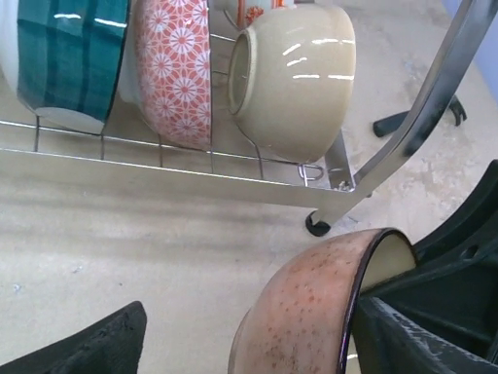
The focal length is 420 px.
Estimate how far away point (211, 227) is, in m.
0.339
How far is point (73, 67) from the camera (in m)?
0.212
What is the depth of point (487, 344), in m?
0.198
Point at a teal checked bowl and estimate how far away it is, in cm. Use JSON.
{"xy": [69, 54], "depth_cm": 20.8}
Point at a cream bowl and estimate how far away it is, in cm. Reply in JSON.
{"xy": [293, 78], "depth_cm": 26.5}
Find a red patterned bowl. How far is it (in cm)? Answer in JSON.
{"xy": [173, 68], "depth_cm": 23.3}
